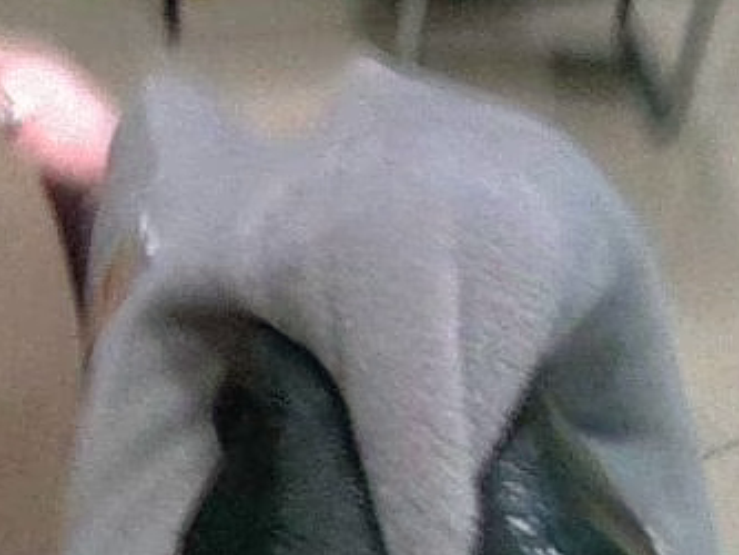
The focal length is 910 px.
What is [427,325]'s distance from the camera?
66 mm

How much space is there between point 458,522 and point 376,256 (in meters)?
0.021

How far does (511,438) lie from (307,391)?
1.6cm

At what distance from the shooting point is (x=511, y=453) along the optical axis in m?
0.065

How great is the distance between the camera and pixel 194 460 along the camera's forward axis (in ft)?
0.327

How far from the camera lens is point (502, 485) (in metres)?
0.063

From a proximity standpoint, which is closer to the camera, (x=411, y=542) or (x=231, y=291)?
(x=411, y=542)

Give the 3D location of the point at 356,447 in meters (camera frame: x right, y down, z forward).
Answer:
(-0.001, 0.012, 0.065)

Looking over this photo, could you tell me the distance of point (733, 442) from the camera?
0.818 metres

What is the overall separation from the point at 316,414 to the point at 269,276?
0.047 ft

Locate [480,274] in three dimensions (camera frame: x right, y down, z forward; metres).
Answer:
(0.008, 0.000, 0.068)

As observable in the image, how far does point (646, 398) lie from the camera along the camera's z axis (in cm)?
10.8

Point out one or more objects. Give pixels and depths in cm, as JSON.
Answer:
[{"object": "grey pillow", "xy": [418, 305], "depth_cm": 6.7}]

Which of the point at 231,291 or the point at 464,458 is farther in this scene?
the point at 231,291

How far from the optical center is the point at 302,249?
73 mm

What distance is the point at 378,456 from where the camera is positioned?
0.063 meters
